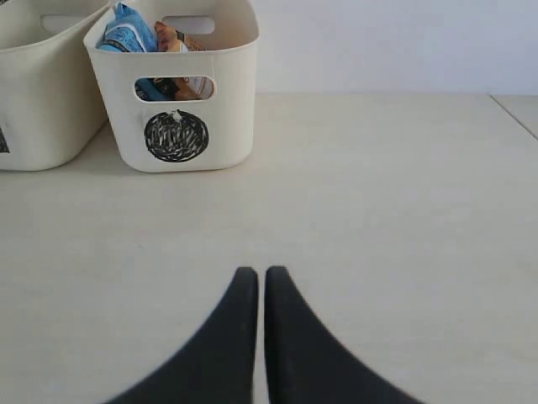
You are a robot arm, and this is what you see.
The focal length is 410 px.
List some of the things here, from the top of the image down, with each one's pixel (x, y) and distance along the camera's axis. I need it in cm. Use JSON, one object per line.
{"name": "blue snack bag", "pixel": [129, 32], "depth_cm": 47.0}
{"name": "orange snack bag", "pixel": [170, 39], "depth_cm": 52.5}
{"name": "white plastic bin", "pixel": [51, 105], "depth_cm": 44.6}
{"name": "white plastic bin", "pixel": [217, 132], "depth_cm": 45.1}

